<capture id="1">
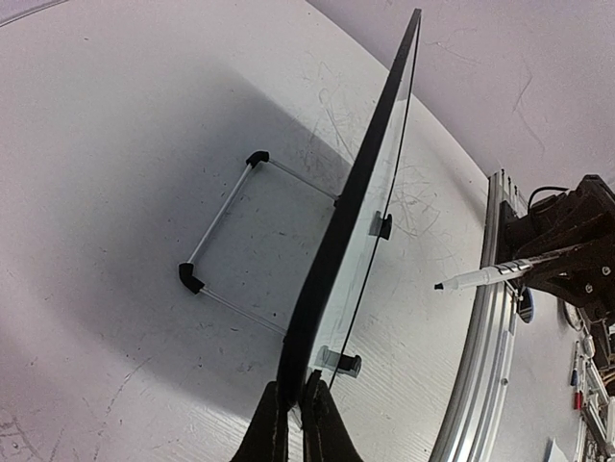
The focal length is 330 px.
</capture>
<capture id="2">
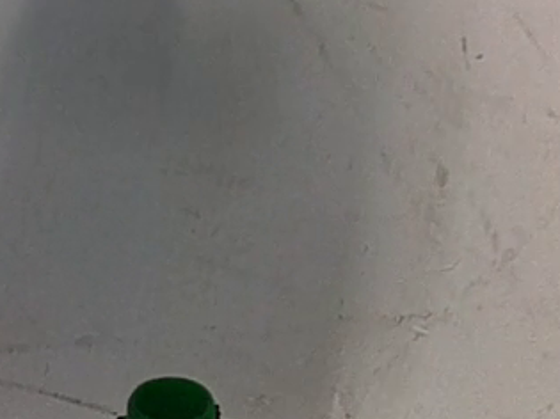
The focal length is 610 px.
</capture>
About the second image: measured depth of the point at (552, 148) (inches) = 6.5
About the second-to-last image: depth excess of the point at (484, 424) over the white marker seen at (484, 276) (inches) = 5.8
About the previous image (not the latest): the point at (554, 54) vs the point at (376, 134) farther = point at (554, 54)
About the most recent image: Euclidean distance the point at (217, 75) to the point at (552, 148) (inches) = 3.9
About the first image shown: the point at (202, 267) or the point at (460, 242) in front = point at (202, 267)
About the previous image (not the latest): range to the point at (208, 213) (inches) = 11.1
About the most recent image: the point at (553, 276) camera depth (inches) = 6.4
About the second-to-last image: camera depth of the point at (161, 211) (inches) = 10.2
